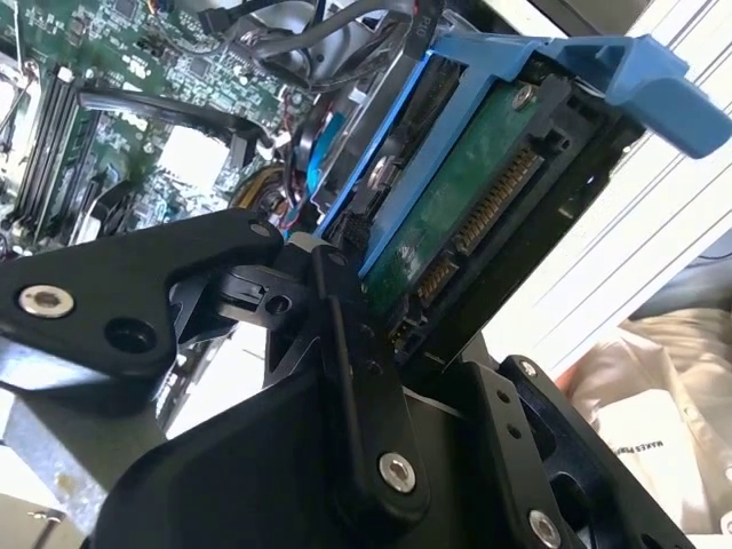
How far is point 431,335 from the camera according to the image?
103 mm

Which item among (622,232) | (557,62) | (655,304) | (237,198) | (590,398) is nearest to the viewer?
(557,62)

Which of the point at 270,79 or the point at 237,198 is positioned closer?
the point at 237,198

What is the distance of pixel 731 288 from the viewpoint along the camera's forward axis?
29.82 inches

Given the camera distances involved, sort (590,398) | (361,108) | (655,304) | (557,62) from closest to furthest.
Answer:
(557,62) → (361,108) → (590,398) → (655,304)

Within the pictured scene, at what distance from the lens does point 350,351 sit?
3.25 inches

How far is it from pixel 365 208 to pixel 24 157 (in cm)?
35.5

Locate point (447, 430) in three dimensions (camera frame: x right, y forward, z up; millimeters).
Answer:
(16, 89, -31)

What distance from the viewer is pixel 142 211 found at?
38.7cm

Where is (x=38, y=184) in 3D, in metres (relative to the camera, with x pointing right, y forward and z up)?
(-0.267, 0.366, 0.072)

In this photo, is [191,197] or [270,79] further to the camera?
[191,197]

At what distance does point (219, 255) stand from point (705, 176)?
45.8 cm

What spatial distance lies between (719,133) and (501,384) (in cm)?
6.1

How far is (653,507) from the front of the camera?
8.7 centimetres

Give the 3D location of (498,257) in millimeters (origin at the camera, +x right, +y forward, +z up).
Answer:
(28, 94, 3)

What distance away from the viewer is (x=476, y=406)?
0.304ft

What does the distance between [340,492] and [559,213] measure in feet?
0.21

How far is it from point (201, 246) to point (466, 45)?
0.310ft

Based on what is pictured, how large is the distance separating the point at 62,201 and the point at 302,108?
0.21m

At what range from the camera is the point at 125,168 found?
1.211ft

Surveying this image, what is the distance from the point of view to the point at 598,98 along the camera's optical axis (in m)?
0.08

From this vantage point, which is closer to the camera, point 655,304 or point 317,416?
point 317,416

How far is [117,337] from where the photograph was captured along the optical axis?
2.63 inches
